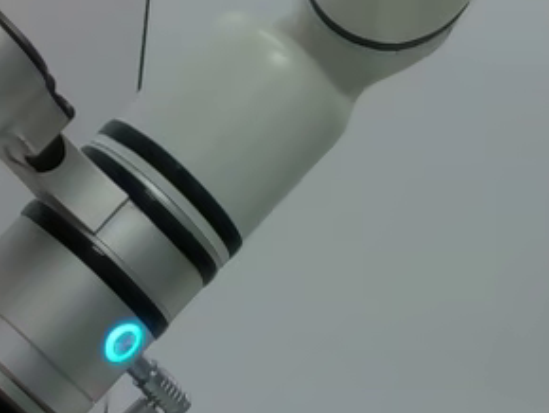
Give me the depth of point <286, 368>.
The estimated depth of point <286, 368> from the camera is 90.9 centimetres.
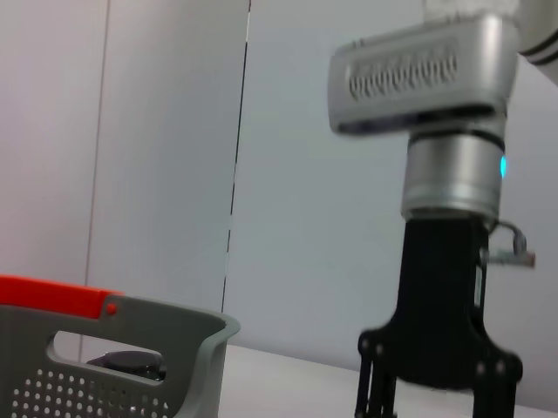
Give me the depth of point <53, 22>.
The estimated depth of point <53, 22> from the camera is 53.9 centimetres.
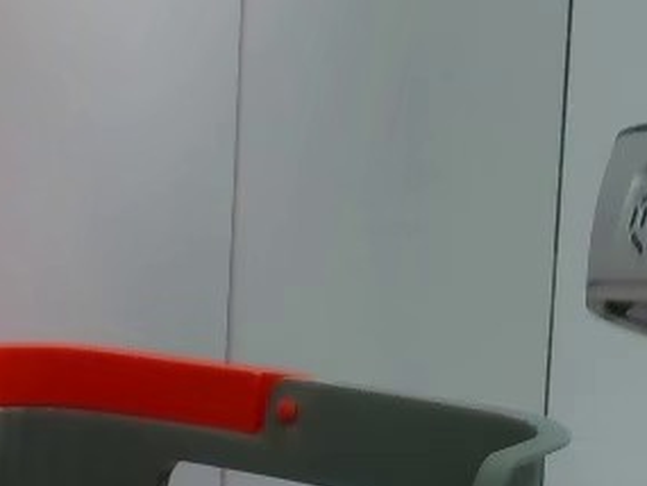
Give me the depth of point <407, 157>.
The estimated depth of point <407, 157> from the camera is 83.0 centimetres.
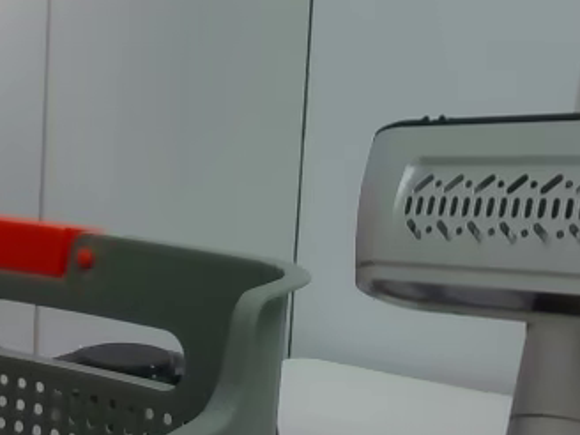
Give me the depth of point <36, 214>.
The estimated depth of point <36, 214> from the camera is 67.0 centimetres.
